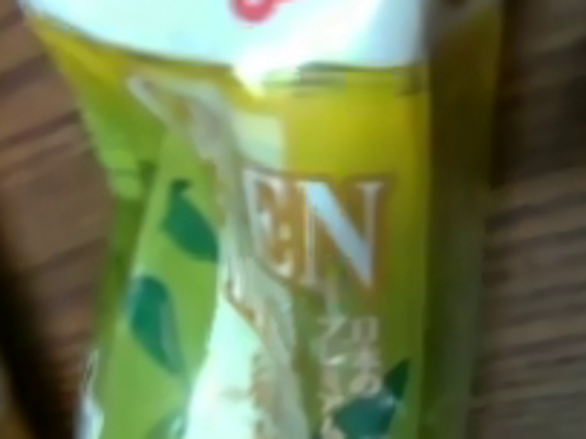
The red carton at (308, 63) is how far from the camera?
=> This image doesn't seem to have a red carton in it.
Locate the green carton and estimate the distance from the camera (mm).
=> (275, 252), 102 mm
